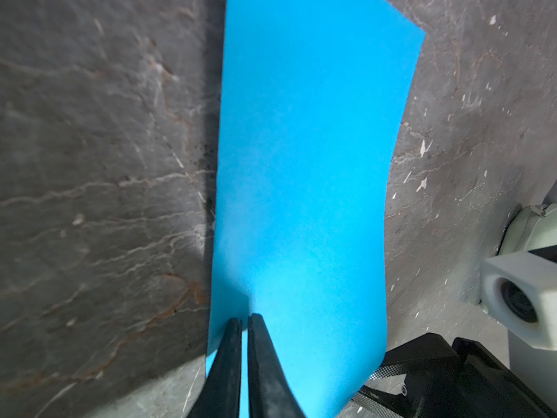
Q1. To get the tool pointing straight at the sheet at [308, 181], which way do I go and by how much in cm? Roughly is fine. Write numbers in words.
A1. three centimetres right; five centimetres up

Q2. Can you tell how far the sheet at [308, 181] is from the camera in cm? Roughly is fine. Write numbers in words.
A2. nine centimetres

